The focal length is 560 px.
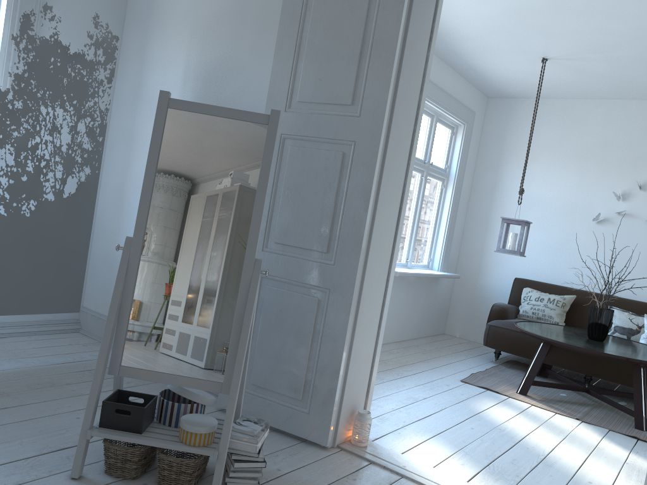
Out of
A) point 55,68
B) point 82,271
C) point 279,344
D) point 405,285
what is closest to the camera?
point 279,344

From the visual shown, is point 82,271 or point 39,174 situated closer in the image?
point 39,174

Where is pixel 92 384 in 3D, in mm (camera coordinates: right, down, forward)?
(-872, 497, 2116)

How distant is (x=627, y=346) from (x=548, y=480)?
2.22m

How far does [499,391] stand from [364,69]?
284 cm

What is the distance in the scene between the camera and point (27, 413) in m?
2.55

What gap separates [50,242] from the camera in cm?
327

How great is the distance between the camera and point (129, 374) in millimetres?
2189

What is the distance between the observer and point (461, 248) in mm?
6603

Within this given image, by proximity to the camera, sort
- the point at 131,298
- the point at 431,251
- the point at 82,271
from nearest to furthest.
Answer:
the point at 131,298, the point at 82,271, the point at 431,251

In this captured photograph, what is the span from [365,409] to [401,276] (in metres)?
2.68

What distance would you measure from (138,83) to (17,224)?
1319 mm

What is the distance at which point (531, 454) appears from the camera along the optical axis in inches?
123

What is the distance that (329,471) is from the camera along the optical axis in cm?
249

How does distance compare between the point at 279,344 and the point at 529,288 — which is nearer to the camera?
the point at 279,344

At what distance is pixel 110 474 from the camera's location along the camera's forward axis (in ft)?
6.99

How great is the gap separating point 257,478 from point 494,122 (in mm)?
5364

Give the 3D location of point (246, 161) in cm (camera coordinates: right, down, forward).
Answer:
(-31, -36, 223)

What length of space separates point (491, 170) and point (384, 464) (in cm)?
458

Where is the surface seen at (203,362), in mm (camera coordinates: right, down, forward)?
(-473, 432, 2200)

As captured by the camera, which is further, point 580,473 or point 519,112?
point 519,112

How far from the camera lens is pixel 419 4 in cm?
268

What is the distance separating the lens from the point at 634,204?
18.3 feet
